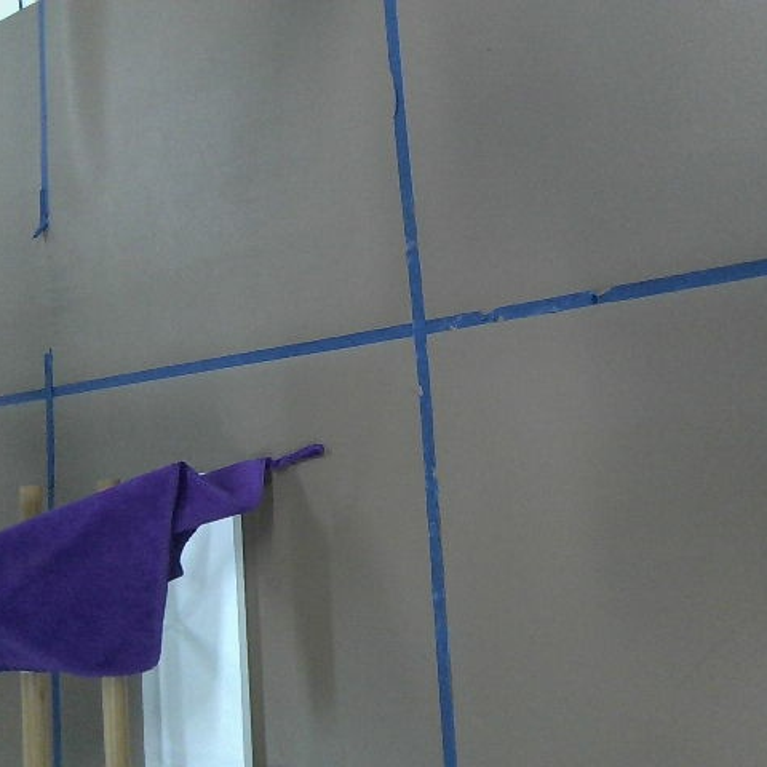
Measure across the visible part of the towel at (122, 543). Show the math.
Actual size ≈ 11.4 cm
Opposite edges: (102, 490), (161, 641)
Size in the image = √((161 - 102)² + (641 - 490)²) = 162 px
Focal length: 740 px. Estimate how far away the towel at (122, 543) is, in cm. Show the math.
Distance from the camera = focal length · actual size / size in the image = 740 · 11.4 / 162 = 52.1 cm
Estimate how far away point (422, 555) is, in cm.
51.6
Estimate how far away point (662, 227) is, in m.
0.456
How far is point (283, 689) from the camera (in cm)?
56.0
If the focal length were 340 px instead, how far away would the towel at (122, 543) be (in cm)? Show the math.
Distance from the camera = focal length · actual size / size in the image = 340 · 11.4 / 162 = 23.9 cm
